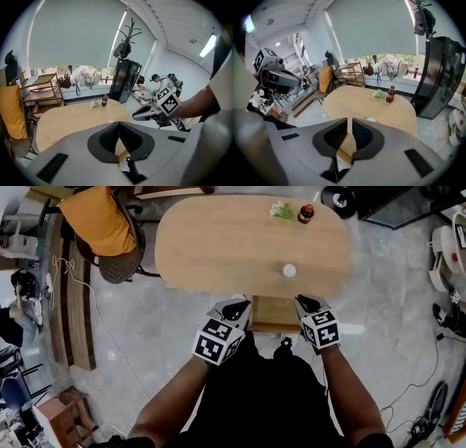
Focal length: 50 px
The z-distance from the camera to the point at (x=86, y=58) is 36 inches.
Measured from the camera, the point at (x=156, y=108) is 7 inches away.
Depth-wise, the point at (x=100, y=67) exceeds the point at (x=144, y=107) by 42 inches.
